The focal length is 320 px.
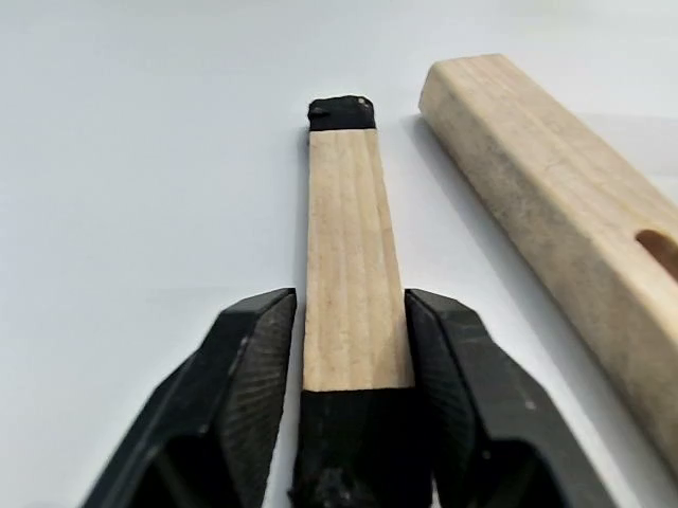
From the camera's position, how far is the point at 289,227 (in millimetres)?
115

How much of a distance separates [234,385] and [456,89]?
129 millimetres

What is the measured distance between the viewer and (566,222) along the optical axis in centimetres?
8.7

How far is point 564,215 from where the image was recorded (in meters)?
0.088

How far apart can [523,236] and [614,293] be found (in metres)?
0.031

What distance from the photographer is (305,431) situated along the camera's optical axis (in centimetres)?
7.2

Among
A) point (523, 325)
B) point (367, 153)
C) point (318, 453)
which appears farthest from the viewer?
point (367, 153)

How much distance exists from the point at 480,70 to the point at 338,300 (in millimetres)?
113

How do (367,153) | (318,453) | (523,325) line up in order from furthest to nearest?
(367,153)
(523,325)
(318,453)

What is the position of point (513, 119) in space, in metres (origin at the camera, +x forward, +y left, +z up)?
(0.113, -0.059, 0.055)

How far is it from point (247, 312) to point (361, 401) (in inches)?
1.31

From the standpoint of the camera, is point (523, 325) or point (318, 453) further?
point (523, 325)

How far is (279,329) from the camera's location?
0.084 m

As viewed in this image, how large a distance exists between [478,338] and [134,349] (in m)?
0.087

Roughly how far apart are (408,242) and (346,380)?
5.5 cm

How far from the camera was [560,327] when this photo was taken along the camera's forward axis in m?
0.092

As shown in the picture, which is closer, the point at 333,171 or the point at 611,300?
the point at 611,300

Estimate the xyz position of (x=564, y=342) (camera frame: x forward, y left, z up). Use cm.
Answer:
(8.9, -6.0, -1.8)

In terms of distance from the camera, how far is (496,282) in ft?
0.330

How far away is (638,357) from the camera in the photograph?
74 millimetres

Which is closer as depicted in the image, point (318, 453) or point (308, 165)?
point (318, 453)

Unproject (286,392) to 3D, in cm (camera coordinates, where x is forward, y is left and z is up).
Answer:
(8.9, 1.6, -3.2)

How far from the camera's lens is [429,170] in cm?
12.9
